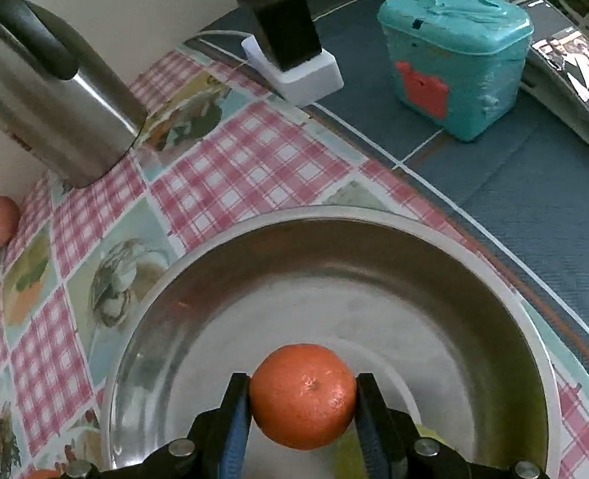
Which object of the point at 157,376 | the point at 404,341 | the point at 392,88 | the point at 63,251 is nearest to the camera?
the point at 404,341

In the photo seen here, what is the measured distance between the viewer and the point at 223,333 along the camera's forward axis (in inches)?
7.52

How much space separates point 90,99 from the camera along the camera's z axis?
10.83 inches

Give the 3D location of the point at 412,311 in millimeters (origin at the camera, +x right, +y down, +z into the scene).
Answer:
(59, 35, 162)

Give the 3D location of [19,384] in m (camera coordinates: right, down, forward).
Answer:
(-0.279, 0.130, 0.240)

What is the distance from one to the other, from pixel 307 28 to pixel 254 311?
20.2 cm

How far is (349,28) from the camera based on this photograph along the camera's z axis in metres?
0.311

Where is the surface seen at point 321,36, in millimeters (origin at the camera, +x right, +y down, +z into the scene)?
(27, -215, 316)

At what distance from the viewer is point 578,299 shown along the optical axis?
0.138 m

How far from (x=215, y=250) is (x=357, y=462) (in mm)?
126

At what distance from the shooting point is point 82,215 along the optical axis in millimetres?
302

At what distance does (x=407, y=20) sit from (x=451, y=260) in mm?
135

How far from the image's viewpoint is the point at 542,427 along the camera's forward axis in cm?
9.6

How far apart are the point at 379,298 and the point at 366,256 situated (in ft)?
0.075

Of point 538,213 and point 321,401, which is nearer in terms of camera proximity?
point 321,401

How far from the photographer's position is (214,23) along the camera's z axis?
42.0 cm

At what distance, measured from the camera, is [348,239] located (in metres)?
0.171

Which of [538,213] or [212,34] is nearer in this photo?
[538,213]

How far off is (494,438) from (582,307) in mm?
87

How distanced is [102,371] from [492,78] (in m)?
0.319

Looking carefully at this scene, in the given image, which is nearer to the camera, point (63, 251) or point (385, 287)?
point (385, 287)

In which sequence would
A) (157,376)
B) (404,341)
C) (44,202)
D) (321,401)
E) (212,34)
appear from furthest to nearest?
(212,34), (44,202), (157,376), (404,341), (321,401)

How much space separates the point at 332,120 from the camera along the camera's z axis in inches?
9.75
